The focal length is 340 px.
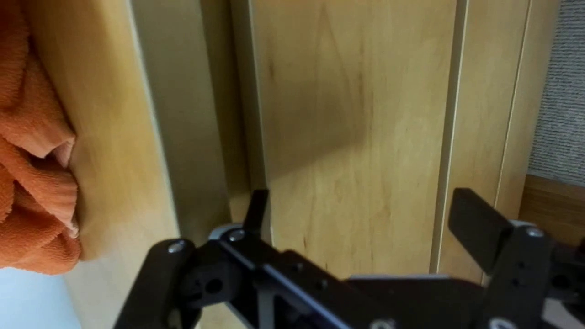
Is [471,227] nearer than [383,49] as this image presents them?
Yes

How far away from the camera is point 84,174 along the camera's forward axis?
20.3 centimetres

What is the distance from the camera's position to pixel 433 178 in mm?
309

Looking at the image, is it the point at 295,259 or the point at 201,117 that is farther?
the point at 201,117

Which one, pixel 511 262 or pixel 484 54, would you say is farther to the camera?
pixel 484 54

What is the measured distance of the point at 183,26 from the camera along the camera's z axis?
10.6cm

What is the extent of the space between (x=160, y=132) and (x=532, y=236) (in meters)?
0.127

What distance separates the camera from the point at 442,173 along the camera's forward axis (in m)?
0.324

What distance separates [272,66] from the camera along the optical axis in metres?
0.140

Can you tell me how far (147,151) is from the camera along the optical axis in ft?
0.390

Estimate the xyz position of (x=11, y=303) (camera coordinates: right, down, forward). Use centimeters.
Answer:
(-41.9, 20.3, 49.6)

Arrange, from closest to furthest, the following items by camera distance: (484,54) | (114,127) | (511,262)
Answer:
(511,262) < (114,127) < (484,54)

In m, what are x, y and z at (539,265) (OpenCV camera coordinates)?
(0.067, 0.027, 0.091)

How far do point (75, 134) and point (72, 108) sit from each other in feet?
0.066

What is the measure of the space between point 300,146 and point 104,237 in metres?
0.148

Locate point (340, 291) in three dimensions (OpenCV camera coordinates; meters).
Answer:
(0.011, 0.030, 0.080)

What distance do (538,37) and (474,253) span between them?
51.4 centimetres

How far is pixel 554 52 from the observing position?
623mm

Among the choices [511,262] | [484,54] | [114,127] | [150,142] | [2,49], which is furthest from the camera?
[484,54]

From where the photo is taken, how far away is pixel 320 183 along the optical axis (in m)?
0.183

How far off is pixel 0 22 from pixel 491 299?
24.5cm

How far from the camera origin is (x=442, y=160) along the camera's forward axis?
314 millimetres

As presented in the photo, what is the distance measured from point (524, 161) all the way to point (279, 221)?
0.661m
